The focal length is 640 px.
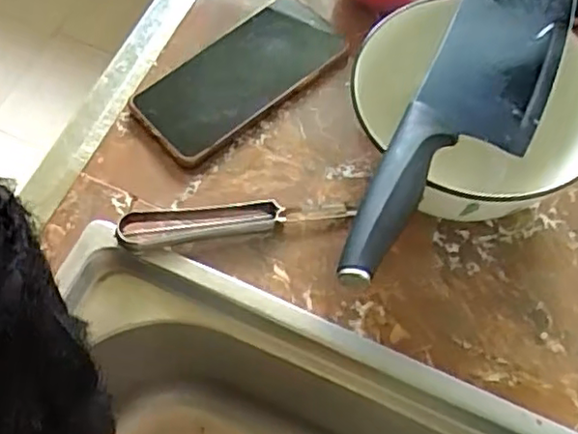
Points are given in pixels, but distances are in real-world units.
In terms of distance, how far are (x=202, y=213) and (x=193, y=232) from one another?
1.5cm

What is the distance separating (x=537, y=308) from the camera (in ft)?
1.43

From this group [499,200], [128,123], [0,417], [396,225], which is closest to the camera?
[0,417]

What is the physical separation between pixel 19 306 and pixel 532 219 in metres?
0.35

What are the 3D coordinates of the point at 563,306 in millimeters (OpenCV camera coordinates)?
(174, 59, 438)

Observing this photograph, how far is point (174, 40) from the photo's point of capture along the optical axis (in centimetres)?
50.8

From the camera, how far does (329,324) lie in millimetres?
408

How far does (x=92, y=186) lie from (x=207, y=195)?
0.08 m

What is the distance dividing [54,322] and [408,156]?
20.5 cm

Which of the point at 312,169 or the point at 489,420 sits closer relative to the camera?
the point at 489,420

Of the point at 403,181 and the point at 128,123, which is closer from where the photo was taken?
the point at 403,181

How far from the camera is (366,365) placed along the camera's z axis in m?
0.41

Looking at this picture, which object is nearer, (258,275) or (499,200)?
(499,200)

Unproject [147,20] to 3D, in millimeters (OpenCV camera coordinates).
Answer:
(-117, -160, 523)

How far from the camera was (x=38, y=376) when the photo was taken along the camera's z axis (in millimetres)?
248

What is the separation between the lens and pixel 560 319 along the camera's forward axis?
1.424 feet

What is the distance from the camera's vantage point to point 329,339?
407 millimetres

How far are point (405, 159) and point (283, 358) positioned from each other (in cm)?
15.2

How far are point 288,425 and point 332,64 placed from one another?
29.0 cm

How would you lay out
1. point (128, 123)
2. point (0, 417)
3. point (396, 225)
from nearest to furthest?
1. point (0, 417)
2. point (396, 225)
3. point (128, 123)

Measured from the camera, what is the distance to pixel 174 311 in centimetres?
42.5

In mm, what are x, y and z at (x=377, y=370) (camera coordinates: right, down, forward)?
(54, 96, 405)

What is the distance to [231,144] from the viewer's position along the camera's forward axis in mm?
471
